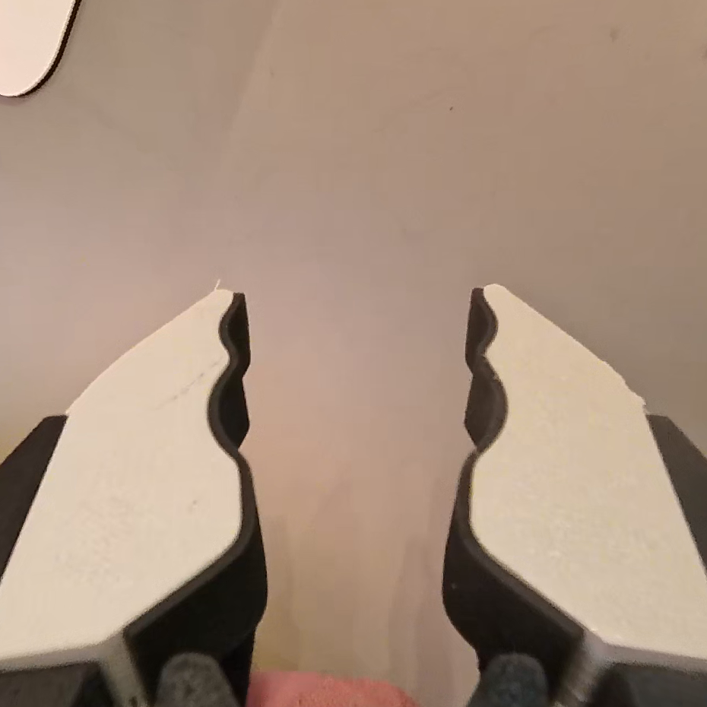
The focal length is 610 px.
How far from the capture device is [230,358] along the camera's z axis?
103mm

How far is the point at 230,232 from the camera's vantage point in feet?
0.846

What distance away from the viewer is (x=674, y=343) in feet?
0.609

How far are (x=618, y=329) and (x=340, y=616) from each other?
139mm

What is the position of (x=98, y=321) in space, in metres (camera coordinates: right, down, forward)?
(-0.118, -0.015, 0.285)

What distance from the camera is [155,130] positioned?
280mm

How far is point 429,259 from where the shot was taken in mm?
220

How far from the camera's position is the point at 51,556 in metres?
0.071

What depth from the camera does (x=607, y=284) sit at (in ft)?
0.640

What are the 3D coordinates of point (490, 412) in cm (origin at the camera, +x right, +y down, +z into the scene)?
(2.2, 0.9, 9.6)

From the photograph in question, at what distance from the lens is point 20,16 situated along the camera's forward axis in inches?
12.62

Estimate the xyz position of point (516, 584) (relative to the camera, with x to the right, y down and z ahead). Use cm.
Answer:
(1.8, 2.5, 6.7)

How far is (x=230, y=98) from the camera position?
26.3 centimetres
